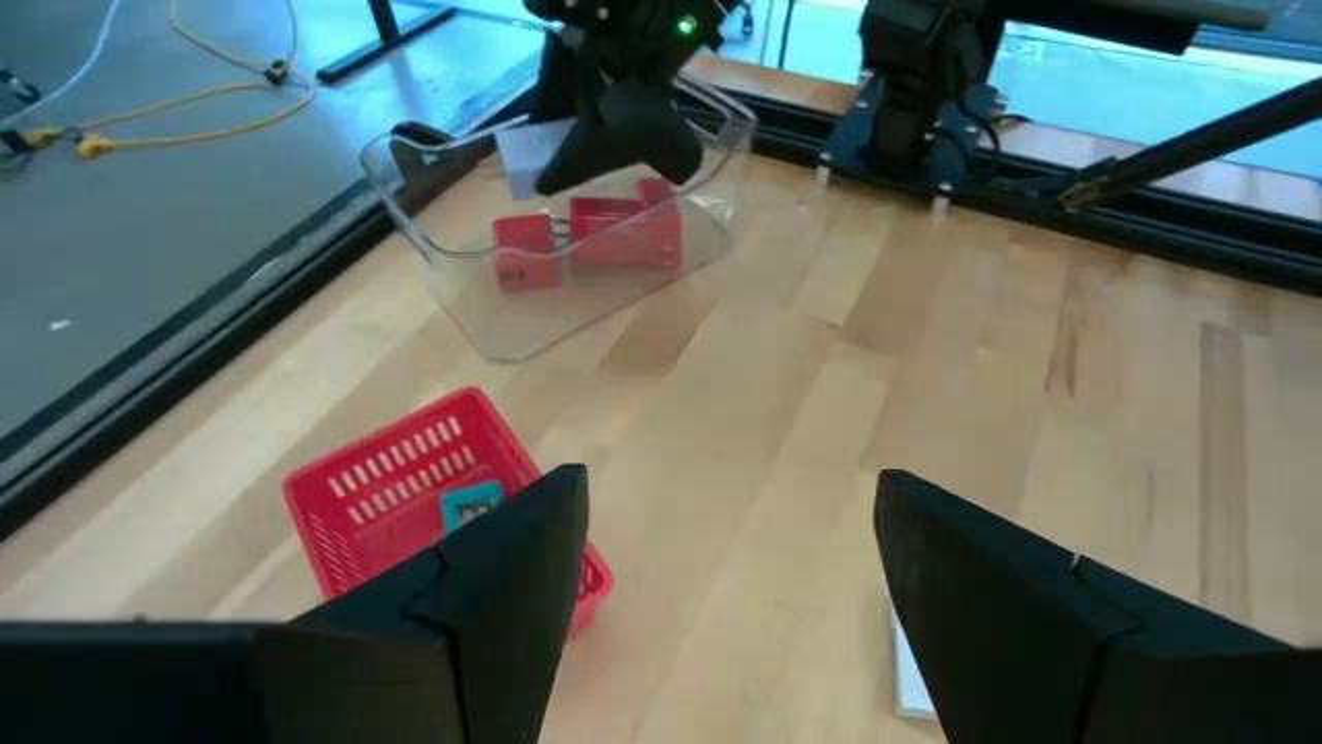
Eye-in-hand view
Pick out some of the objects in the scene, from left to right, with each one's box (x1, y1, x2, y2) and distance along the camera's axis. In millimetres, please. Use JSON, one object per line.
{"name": "red plastic basket", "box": [285, 389, 613, 630], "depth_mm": 377}
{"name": "clear glass dish", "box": [361, 76, 756, 362], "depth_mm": 510}
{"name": "red block", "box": [492, 215, 564, 293], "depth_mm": 520}

